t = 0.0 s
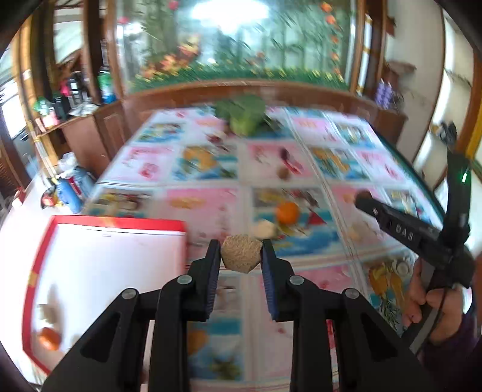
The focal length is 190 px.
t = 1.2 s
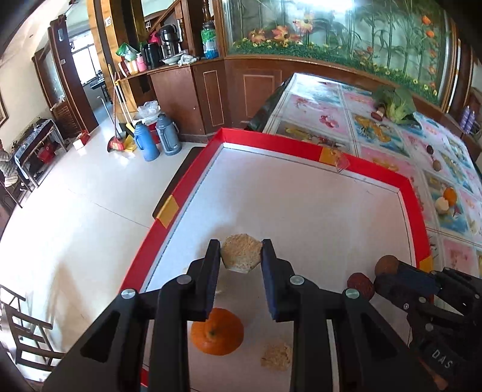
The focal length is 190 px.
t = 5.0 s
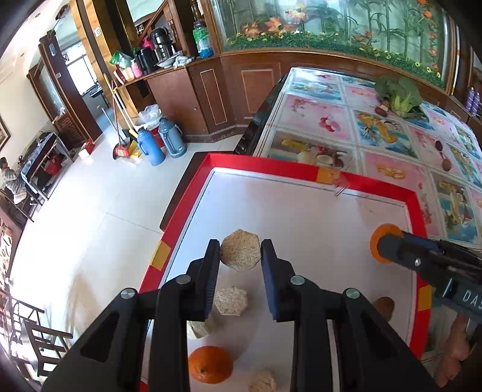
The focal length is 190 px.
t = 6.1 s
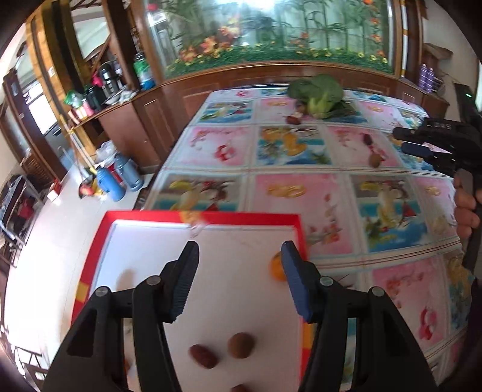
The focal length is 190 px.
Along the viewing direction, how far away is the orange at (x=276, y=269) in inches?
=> 6.3
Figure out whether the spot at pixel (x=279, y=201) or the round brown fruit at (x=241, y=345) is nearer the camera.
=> round brown fruit at (x=241, y=345)
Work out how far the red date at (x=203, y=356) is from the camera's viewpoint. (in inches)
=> 4.5
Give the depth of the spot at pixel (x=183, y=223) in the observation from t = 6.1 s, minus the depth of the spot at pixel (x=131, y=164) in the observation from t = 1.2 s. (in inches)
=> -49.9
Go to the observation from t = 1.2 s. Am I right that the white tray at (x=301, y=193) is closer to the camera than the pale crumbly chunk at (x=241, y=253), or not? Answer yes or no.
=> no
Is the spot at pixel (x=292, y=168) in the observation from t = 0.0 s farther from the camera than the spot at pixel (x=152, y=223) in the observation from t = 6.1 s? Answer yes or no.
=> yes
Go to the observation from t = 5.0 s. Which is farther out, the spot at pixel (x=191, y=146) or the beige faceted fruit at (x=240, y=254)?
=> spot at pixel (x=191, y=146)
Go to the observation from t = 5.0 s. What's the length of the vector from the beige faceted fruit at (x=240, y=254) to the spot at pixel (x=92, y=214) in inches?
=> 70.9
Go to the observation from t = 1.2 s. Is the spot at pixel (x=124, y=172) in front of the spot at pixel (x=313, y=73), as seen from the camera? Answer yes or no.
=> no
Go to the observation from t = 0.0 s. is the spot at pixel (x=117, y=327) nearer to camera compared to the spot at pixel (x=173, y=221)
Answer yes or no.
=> yes
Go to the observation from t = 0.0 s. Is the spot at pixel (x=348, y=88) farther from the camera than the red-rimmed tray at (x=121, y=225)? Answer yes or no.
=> yes
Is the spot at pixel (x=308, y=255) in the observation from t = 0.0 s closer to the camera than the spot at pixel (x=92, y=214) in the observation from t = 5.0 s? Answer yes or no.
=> yes
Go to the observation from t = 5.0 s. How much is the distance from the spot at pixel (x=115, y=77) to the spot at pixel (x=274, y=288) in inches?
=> 75.9
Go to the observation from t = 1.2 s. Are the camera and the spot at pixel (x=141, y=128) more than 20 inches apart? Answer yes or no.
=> yes
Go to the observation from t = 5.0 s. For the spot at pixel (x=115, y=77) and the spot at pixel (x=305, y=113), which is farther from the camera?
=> spot at pixel (x=115, y=77)
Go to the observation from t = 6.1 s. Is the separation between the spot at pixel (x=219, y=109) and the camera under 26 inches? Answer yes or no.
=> yes
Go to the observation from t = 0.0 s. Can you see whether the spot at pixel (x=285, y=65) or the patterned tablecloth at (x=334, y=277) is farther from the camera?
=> spot at pixel (x=285, y=65)
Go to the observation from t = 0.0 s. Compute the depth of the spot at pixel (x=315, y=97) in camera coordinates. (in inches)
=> 43.6
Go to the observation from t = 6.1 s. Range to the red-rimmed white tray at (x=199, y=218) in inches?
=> 7.9
